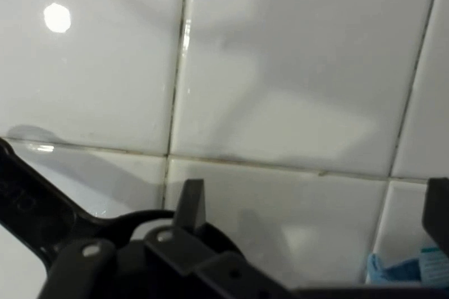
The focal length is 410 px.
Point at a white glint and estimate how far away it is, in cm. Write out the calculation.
Position in the image: (56, 13)
Endpoints: (56, 3), (56, 32)
Apparent span = 32 - 3 = 29 px
Real span ≈ 1.1 cm
Distance = focal length * real span / apparent span = 410 * 1.1 / 29 = 15.6 cm
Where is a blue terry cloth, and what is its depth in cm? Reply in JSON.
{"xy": [403, 273], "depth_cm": 21.7}
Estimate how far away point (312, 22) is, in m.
0.182
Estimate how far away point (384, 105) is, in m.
0.196
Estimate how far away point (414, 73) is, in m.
0.193
